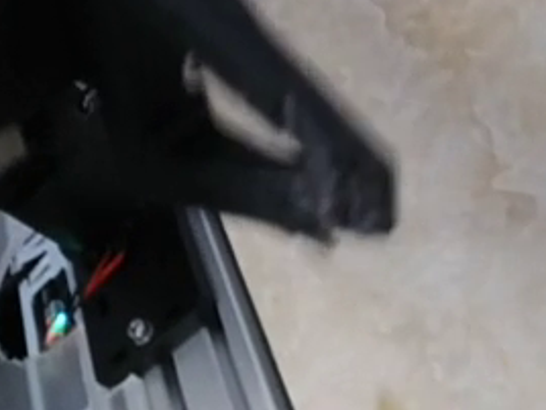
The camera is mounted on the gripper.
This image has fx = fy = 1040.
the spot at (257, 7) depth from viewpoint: 56.7 centimetres
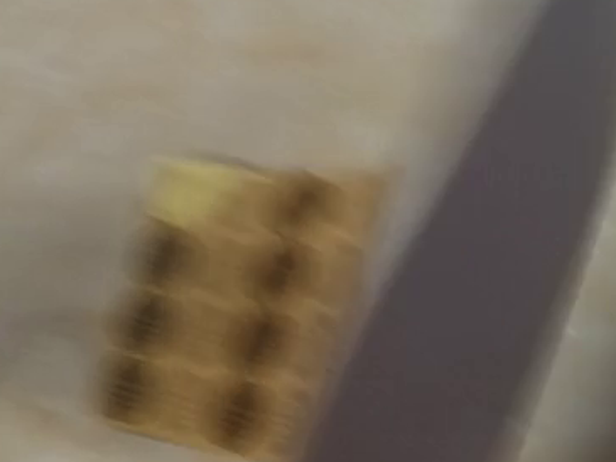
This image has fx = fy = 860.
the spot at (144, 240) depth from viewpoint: 38.8 centimetres
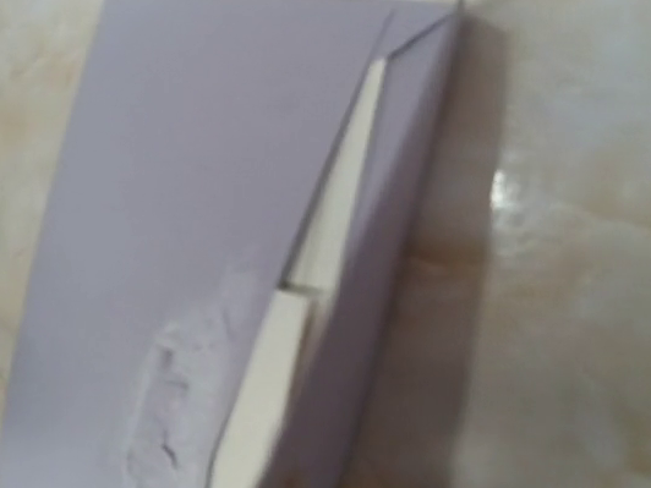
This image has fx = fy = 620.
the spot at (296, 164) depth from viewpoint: 14.0 centimetres
